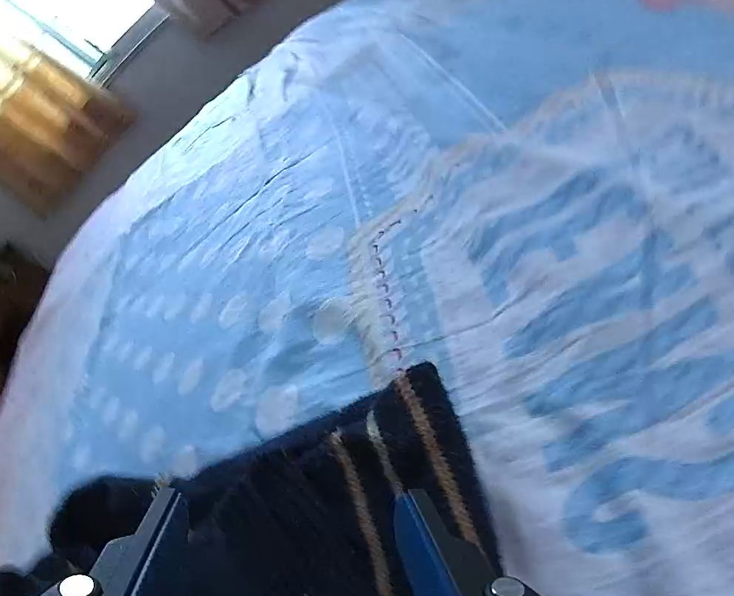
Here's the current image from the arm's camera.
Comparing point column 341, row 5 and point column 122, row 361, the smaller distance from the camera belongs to point column 122, row 361.
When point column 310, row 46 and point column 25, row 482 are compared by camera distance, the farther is point column 310, row 46.
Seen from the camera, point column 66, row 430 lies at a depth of 41.8 centimeters.
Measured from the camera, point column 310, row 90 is 54.2 centimeters away.
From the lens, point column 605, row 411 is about 15.1 centimeters away.
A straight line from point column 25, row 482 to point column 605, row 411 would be 62.5 centimeters long.
